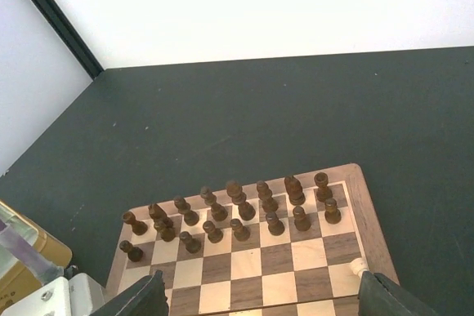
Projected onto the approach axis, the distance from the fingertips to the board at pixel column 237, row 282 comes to 6 in.
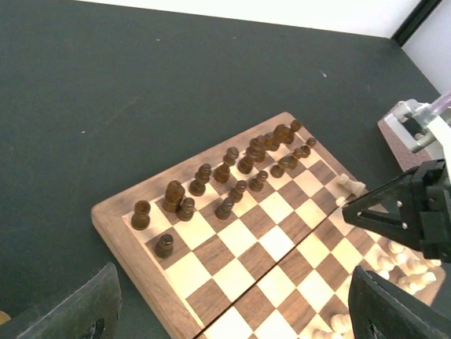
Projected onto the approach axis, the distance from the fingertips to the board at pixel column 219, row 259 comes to 6 in.
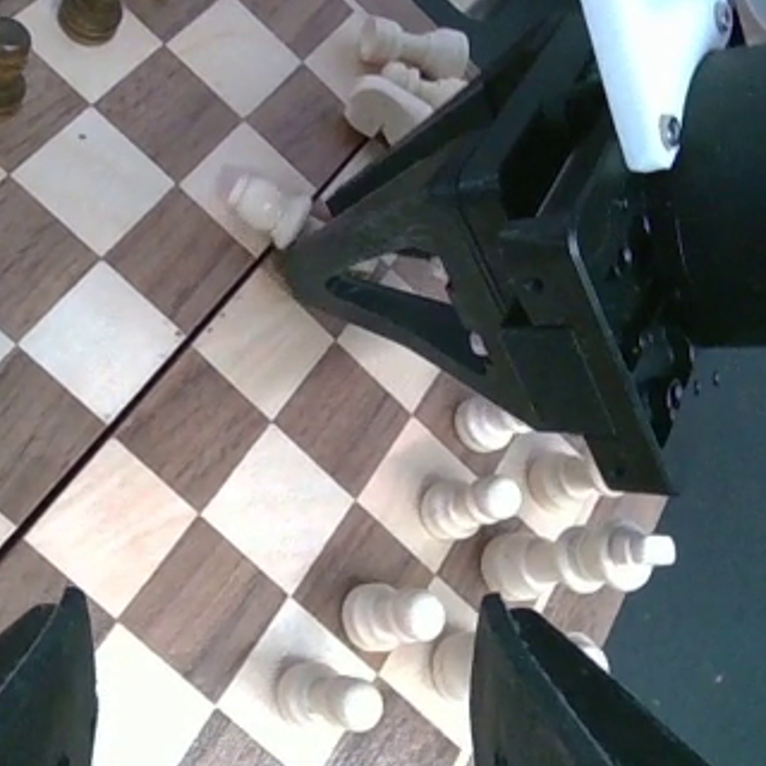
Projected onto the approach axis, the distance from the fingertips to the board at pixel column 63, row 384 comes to 5 in.
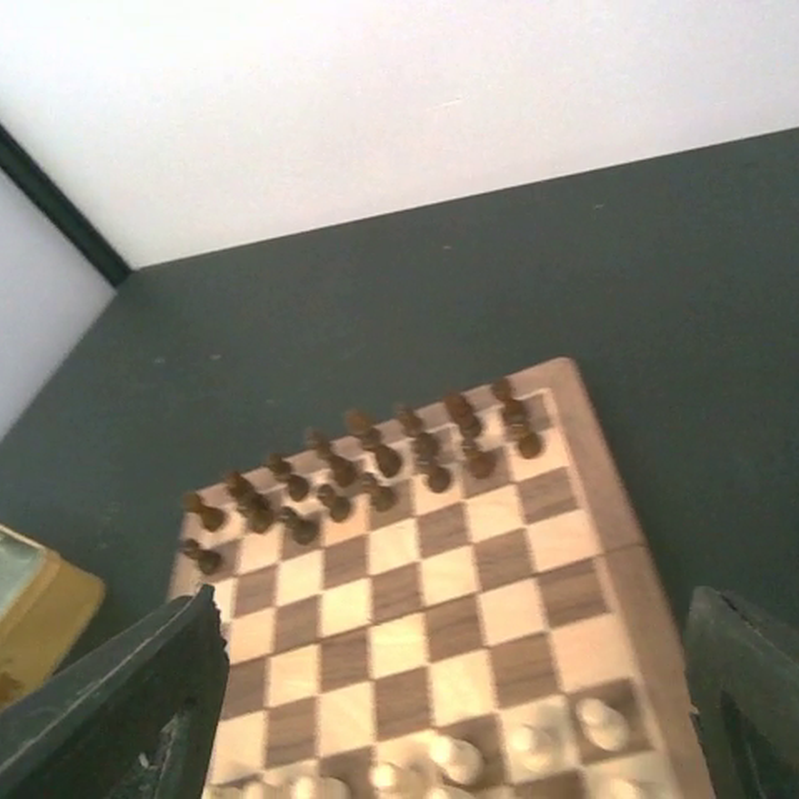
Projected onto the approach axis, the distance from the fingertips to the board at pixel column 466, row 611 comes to 7 in.
